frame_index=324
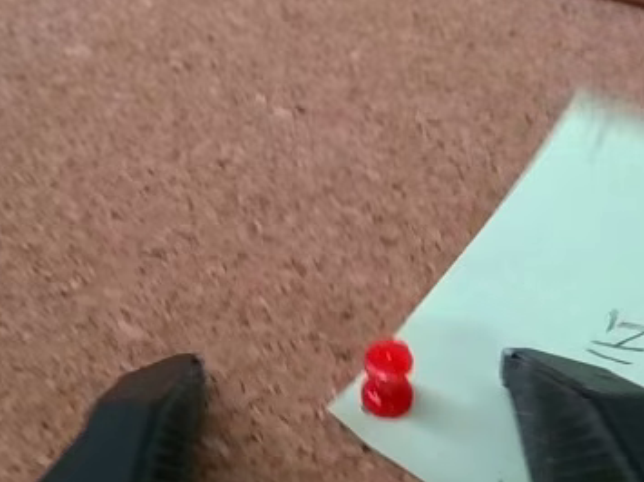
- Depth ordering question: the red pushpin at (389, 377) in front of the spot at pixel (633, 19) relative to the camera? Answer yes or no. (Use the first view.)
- Yes
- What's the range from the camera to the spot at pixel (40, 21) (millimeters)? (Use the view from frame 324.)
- Approx. 176 millimetres
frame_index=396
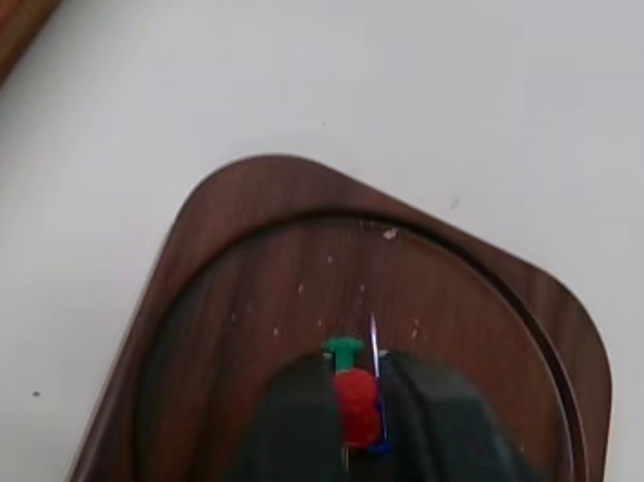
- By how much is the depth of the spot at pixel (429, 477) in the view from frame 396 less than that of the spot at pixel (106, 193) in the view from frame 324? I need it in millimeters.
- 66 millimetres
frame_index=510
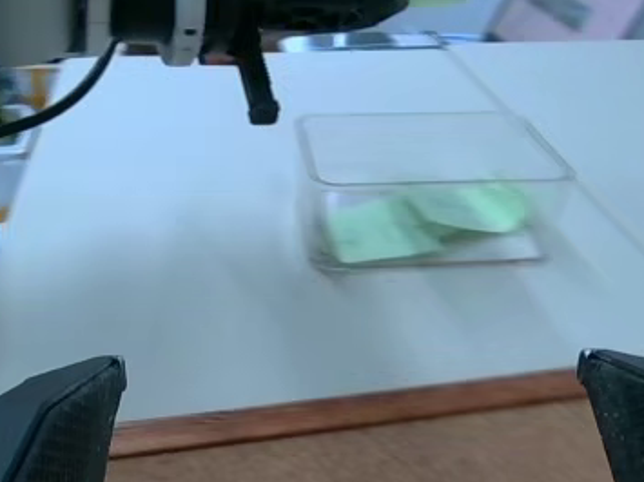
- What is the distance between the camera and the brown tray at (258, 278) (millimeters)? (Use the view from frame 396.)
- Approx. 123 millimetres
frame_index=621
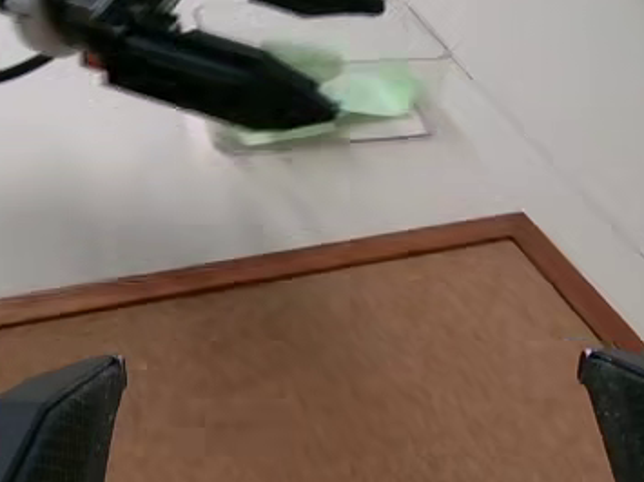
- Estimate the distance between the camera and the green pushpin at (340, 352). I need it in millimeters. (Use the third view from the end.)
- Approx. 119 millimetres
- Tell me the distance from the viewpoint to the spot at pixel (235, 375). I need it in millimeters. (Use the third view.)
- Approx. 325 millimetres
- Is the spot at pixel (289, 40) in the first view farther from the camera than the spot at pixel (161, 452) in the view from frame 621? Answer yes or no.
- No
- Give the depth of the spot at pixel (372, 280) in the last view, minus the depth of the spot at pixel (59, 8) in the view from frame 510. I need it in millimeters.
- 60 millimetres
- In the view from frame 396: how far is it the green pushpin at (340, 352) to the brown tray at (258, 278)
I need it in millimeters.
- Approx. 19 millimetres
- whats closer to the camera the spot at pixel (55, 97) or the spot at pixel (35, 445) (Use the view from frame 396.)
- The spot at pixel (35, 445)
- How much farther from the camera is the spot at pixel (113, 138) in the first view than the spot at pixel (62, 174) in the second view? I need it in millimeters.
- 23 millimetres
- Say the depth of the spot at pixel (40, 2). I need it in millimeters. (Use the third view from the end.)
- Approx. 126 millimetres
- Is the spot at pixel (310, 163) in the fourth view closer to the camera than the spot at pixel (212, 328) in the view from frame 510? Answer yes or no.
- No
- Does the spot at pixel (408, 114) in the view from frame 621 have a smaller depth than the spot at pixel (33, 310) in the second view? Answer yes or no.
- No
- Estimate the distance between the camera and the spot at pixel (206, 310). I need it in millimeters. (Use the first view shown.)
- Approx. 114 millimetres
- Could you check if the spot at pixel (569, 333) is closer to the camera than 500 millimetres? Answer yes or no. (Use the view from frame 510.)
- Yes
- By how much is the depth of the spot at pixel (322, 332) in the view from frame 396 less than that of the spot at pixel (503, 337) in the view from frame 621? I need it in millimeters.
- 188 millimetres
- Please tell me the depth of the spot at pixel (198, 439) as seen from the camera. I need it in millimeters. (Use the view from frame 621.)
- Approx. 256 millimetres
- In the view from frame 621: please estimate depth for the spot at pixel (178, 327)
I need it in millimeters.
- Approx. 302 millimetres
